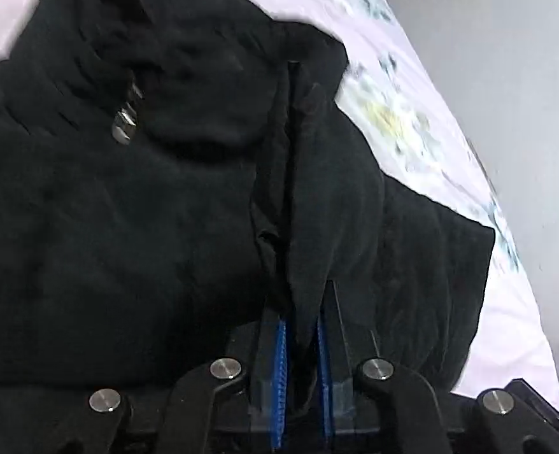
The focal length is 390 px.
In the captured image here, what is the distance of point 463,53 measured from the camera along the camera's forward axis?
1386 mm

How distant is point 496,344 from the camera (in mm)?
438

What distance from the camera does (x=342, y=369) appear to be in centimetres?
8.6

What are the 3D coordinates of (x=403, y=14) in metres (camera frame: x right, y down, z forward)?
(0.610, -1.048, 1.678)

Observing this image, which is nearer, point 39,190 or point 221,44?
point 39,190

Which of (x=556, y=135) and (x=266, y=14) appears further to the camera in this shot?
(x=556, y=135)

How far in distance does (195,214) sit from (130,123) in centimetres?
8.7

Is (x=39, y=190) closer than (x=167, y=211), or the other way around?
(x=39, y=190)

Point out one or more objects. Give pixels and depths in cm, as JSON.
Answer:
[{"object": "large black padded jacket", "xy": [22, 228], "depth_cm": 19.0}]

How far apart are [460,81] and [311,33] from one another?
1339 millimetres

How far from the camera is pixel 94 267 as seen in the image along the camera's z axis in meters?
0.211

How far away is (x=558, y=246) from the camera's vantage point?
1.043m

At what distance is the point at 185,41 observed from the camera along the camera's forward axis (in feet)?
1.024

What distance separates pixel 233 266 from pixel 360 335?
17.9cm

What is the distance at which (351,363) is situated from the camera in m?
0.088

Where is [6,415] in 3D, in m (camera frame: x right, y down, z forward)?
(-0.150, 0.107, 0.158)

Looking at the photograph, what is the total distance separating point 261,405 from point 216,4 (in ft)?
1.374

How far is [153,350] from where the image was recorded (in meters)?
0.217
